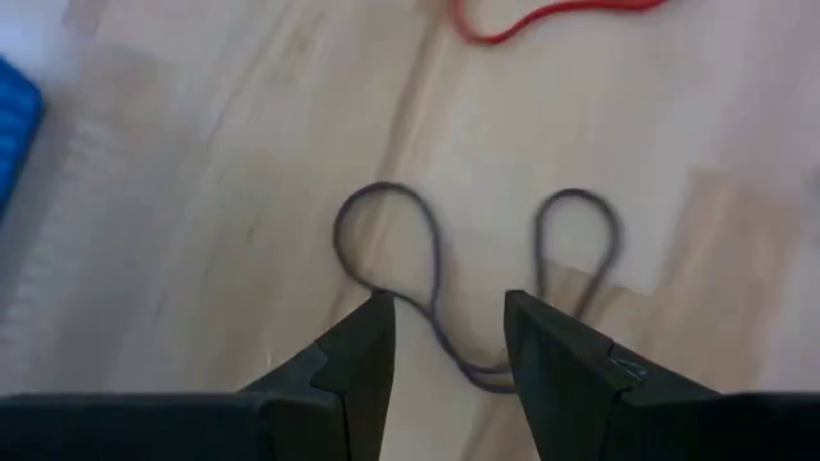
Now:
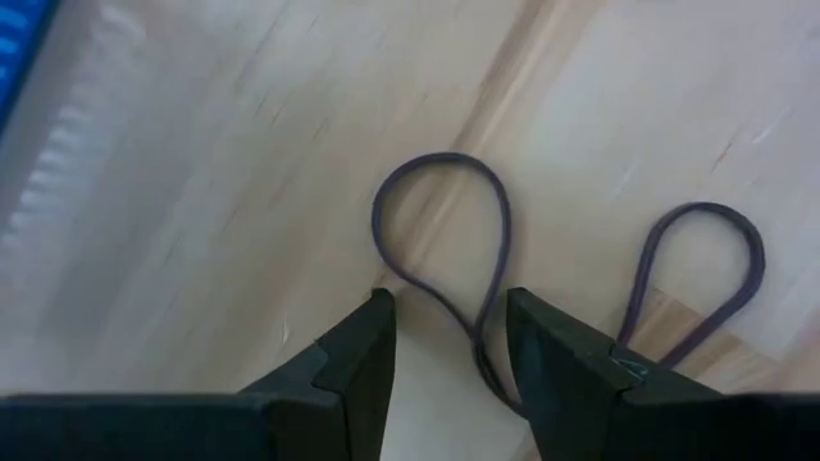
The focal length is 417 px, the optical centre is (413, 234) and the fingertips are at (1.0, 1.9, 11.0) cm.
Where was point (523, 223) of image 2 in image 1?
[443, 226]
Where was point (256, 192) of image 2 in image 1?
[231, 237]
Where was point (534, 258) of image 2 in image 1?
[459, 251]
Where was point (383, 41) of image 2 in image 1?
[310, 113]
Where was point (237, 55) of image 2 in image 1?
[197, 140]
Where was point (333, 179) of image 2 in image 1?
[293, 216]
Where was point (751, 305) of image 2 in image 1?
[621, 259]
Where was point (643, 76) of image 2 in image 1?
[503, 109]
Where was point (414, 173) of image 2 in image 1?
[359, 200]
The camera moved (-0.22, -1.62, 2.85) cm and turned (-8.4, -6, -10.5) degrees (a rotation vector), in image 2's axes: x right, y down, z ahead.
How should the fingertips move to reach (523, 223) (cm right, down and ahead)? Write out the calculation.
Same point in image 1: (443, 226)
Lens distortion: small
Without the rotation = (443, 226) rotated by (8.4, 6, 10.5) degrees = (495, 174)
Shift in y = 174 - 223 = -49 px
Pixels from centre = 174 - 234 = -60 px
Depth = (focal length × move down - pixels from centre × move ahead) / shift = (417 × (-1.62) - (-60) × 2.85) / (-49) = (-675.54 - (-171)) / (-49) = -504.54 / (-49) = 10.3 cm
Right of the camera = (x - centre x) × depth / focal length = (523 - 413) × 10.3 / 417 = 2.7 cm
Down from the camera = (y - centre y) × depth / focal length = (223 - 234) × 10.3 / 417 = -0.3 cm
Offset = (right, down, depth) - fingertips = (2.7, -0.3, 10.3) - (1.0, 1.9, 11.0) = (1.7, -2.2, -0.7) cm
Between the fingers? no
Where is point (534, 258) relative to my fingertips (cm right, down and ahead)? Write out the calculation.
Same point in image 1: (459, 251)
Lens distortion: small
Without the rotation = (459, 251) rotated by (8.4, 6, 10.5) degrees = (506, 202)
Shift in y = 202 - 258 = -56 px
Pixels from centre = 202 - 234 = -32 px
Depth = (focal length × move down - pixels from centre × move ahead) / shift = (417 × (-1.62) - (-32) × 2.85) / (-56) = (-675.54 - (-91.2)) / (-56) = -584.34 / (-56) = 10.4 cm
Right of the camera = (x - centre x) × depth / focal length = (534 - 413) × 10.4 / 417 = 3.0 cm
Down from the camera = (y - centre y) × depth / focal length = (258 - 234) × 10.4 / 417 = 0.6 cm
Offset = (right, down, depth) - fingertips = (3.0, 0.6, 10.4) - (1.0, 1.9, 11.0) = (2.0, -1.3, -0.6) cm
Between the fingers? maybe
